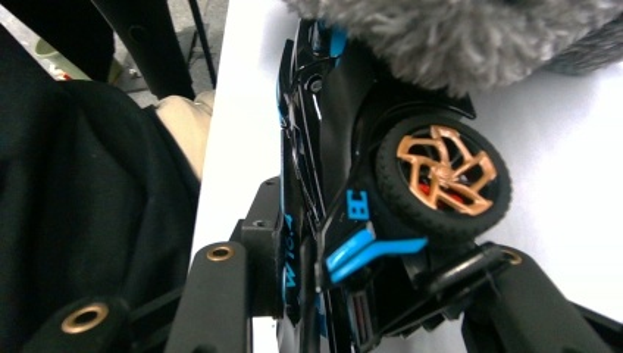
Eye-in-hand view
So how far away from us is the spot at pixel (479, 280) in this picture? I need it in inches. Its depth is about 2.4 inches.
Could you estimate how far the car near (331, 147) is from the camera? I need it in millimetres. The car near (331, 147) sits about 81 millimetres away.
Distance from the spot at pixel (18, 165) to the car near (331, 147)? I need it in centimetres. Roughly 20.2 centimetres in a straight line.
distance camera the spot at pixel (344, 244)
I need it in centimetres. It's roughly 7.0 centimetres from the lens.
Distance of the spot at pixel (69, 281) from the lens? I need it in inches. Close to 7.2 inches.
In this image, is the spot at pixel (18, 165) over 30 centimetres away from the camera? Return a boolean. False
